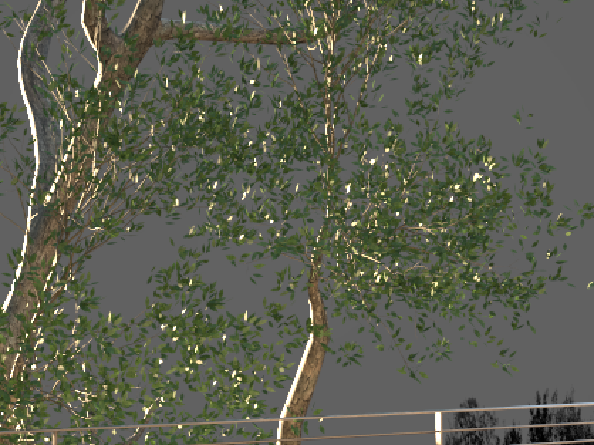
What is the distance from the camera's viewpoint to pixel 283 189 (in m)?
9.08

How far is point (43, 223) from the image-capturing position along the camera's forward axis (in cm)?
1303

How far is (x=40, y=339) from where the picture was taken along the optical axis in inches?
334

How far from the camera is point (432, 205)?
791cm

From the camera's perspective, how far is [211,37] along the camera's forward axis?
13.0m

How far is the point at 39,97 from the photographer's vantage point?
1443 cm

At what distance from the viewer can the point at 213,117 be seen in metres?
8.31

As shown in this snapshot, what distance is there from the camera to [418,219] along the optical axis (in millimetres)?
8258
